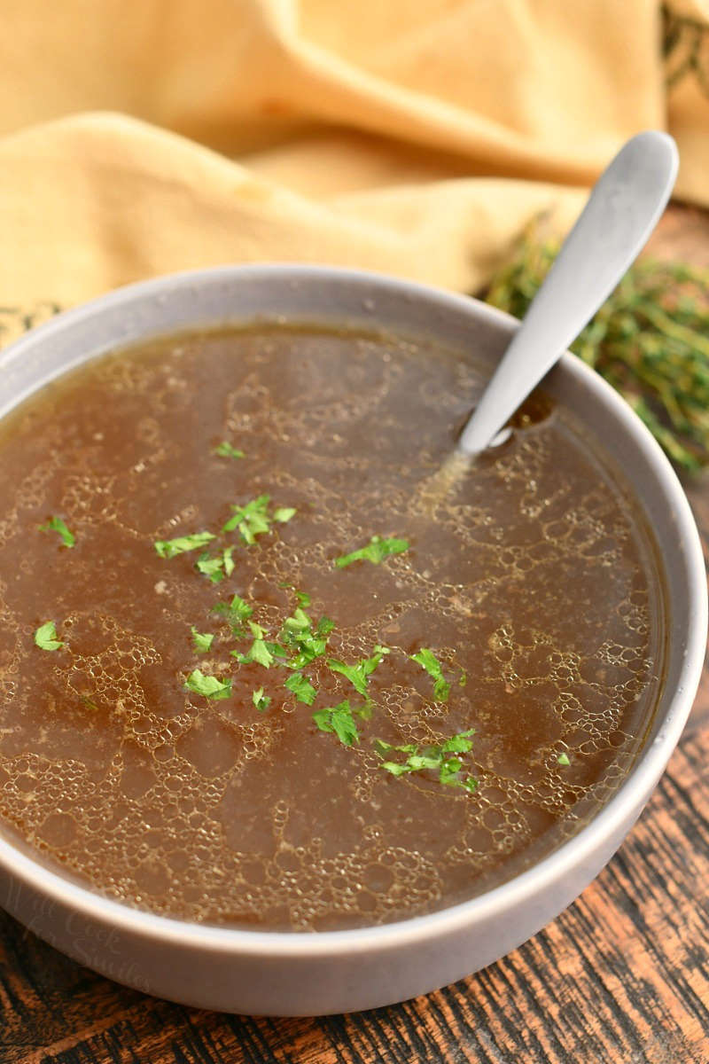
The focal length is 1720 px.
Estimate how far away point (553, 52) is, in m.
0.519
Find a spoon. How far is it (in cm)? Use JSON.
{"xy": [579, 277], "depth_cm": 41.1}
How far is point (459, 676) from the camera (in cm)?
36.2
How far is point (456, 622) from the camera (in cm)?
37.2
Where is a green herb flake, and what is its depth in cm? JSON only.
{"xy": [431, 760], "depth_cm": 34.7}
